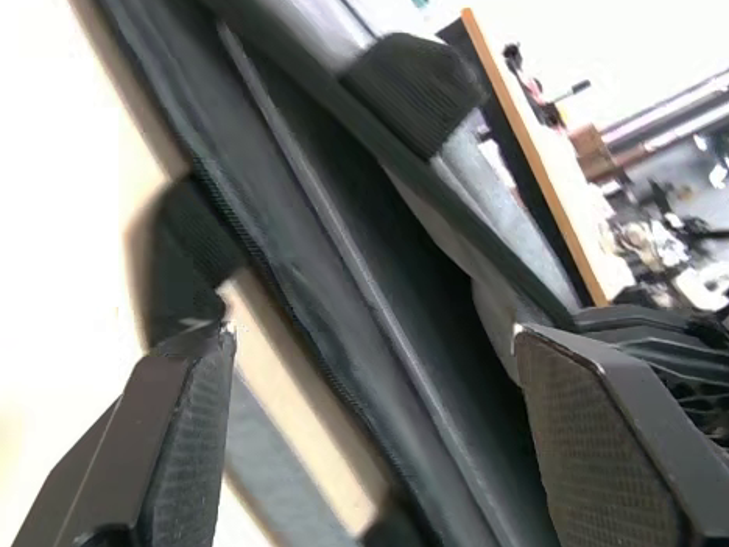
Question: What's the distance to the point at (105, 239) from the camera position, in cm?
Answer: Around 15.7 cm

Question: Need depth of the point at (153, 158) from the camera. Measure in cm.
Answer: Around 18.5 cm

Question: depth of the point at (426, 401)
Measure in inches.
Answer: Around 8.1 in

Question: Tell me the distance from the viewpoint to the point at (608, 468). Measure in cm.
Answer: Around 7.3 cm

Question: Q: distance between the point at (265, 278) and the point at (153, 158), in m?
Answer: Around 0.051 m

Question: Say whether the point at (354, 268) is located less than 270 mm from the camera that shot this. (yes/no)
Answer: Yes

